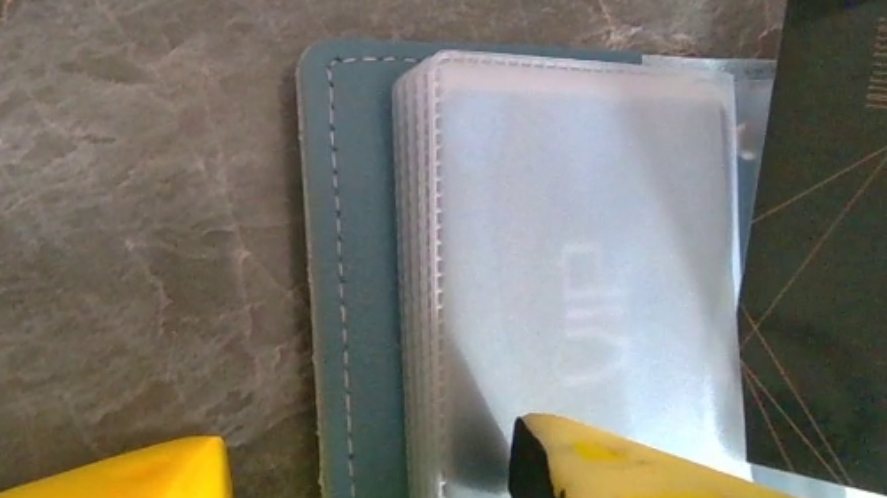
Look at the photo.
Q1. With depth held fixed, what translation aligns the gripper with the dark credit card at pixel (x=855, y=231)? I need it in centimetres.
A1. Relative to where the gripper currently aims, the dark credit card at pixel (x=855, y=231) lies 7.3 centimetres to the right and 2.1 centimetres up.

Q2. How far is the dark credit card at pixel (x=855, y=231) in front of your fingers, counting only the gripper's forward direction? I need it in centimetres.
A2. The remaining forward travel before the fingers are even with the dark credit card at pixel (x=855, y=231) is 2.4 centimetres.

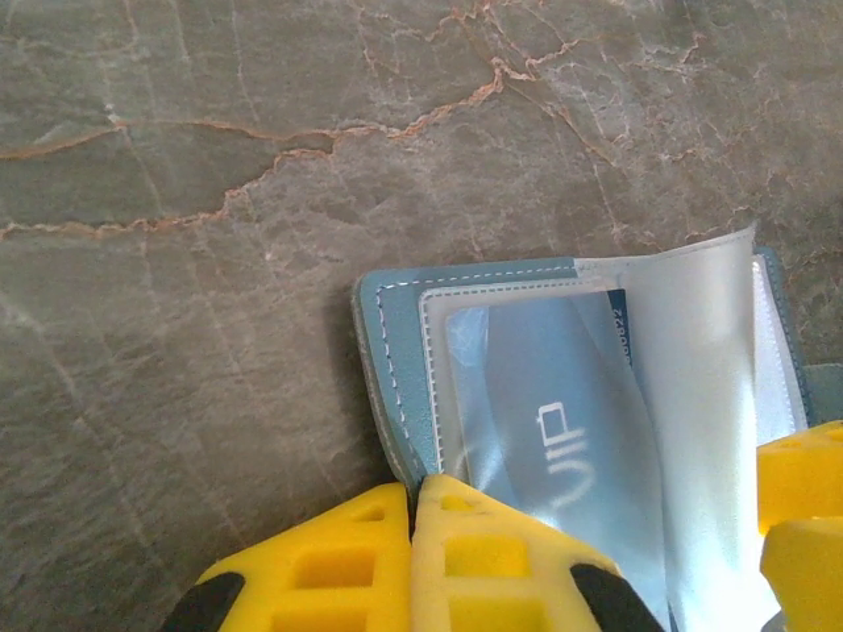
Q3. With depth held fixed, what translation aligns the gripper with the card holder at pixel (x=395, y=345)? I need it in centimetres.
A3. Relative to where the gripper currently aims, the card holder at pixel (x=395, y=345) lies 0.5 centimetres to the left and 2.6 centimetres up.

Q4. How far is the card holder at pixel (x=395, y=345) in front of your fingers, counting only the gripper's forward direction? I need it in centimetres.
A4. The remaining forward travel before the fingers are even with the card holder at pixel (x=395, y=345) is 1.4 centimetres.

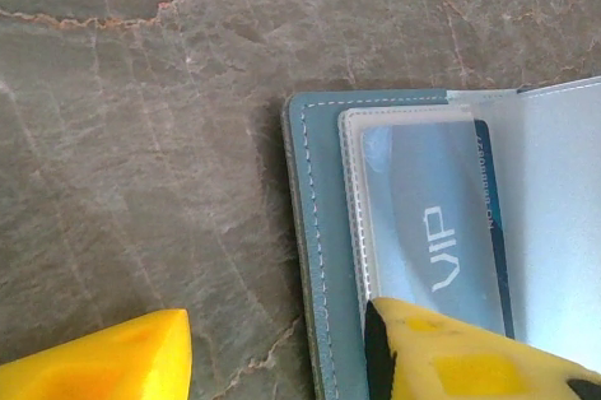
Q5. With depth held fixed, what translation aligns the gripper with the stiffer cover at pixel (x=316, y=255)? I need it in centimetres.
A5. Relative to where the gripper currently aims, the stiffer cover at pixel (x=316, y=255) lies 0.7 centimetres to the right and 0.2 centimetres up.

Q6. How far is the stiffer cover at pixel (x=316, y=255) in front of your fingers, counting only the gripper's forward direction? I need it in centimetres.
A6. The remaining forward travel before the fingers are even with the stiffer cover at pixel (x=316, y=255) is 1.9 centimetres.

